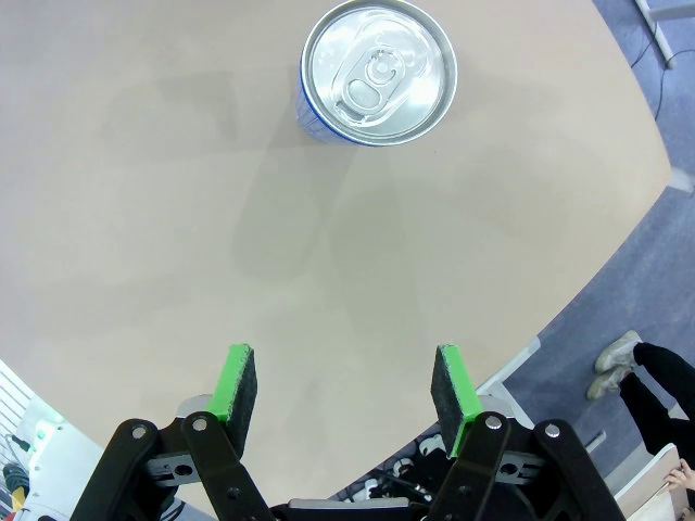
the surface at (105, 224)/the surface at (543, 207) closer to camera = the surface at (105, 224)
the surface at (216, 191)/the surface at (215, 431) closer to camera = the surface at (215, 431)
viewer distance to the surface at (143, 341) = 266 mm
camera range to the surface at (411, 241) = 274 mm
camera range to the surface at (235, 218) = 250 mm
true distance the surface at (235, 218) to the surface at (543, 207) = 232 mm
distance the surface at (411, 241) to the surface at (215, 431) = 211 mm
